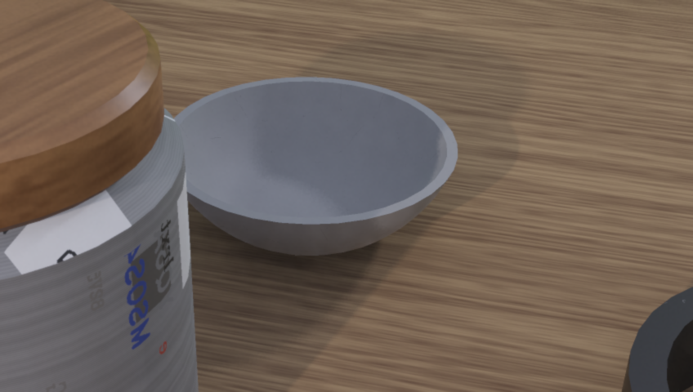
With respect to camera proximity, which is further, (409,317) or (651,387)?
(409,317)

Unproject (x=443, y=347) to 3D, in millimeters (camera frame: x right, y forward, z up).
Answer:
(24, 271, -38)

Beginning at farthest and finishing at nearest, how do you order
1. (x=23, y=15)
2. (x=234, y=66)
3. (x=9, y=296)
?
(x=234, y=66)
(x=23, y=15)
(x=9, y=296)

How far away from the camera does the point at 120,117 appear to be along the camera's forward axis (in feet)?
0.565

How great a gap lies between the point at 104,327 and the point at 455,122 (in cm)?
21.1

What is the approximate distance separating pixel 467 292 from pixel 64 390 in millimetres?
135

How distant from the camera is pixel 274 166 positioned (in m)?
0.334

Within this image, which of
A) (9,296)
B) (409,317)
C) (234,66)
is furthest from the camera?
(234,66)

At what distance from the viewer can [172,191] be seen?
18.9 centimetres

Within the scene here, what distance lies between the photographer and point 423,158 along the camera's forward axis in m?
0.318

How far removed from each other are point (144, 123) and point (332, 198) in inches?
5.66

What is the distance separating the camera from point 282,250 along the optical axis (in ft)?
0.943

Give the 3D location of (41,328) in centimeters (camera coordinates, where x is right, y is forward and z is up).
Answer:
(-4.9, 17.3, -2.1)

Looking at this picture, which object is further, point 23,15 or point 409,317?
point 409,317

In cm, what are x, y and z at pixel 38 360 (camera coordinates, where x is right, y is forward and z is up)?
(-5.0, 17.5, -2.7)

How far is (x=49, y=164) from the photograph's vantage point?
0.536 feet

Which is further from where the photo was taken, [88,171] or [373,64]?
[373,64]

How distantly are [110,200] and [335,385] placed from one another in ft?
0.324

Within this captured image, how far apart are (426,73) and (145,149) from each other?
233 millimetres

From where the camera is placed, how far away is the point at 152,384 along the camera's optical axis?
0.650 feet

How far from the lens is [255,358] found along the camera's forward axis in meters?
0.265

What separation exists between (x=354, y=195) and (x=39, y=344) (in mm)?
159

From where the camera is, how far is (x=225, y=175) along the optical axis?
12.71 inches
